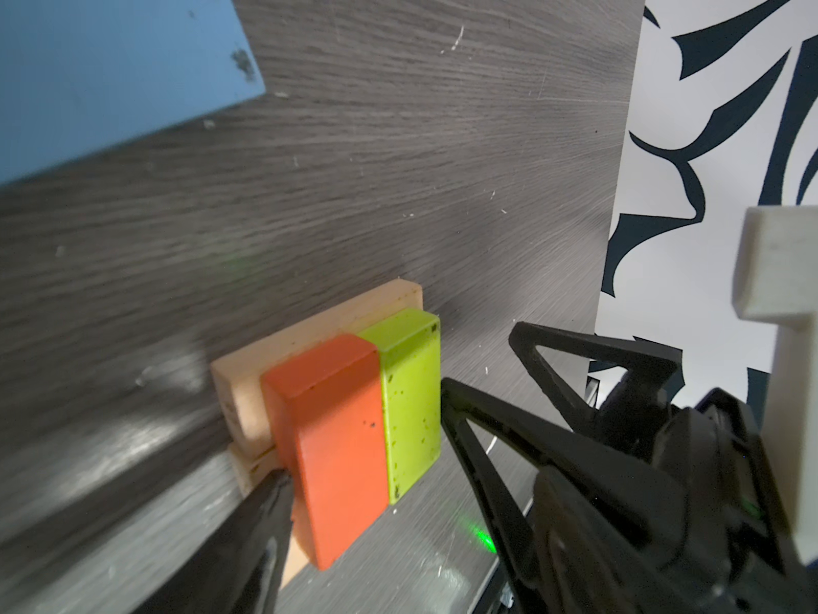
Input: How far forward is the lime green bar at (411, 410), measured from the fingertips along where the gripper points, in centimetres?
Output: 2.6
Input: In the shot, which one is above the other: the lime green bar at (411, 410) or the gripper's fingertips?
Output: the lime green bar at (411, 410)
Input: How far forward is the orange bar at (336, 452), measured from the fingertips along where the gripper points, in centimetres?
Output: 0.5
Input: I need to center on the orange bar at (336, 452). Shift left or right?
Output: left
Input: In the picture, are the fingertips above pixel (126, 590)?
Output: yes
